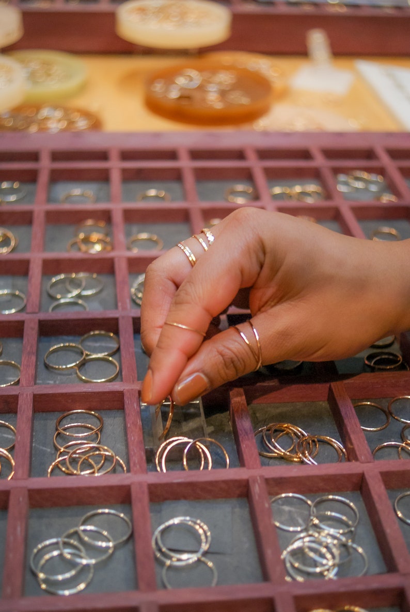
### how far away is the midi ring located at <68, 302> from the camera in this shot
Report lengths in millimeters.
486 millimeters

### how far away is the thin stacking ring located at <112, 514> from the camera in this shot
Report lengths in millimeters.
389 millimeters

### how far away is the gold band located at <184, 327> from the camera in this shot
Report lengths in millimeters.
392 millimeters

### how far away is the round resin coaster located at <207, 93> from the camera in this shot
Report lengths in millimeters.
699 millimeters

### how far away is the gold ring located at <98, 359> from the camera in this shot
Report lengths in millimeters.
455 millimeters

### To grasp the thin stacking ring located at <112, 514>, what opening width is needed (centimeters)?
1.9 centimeters

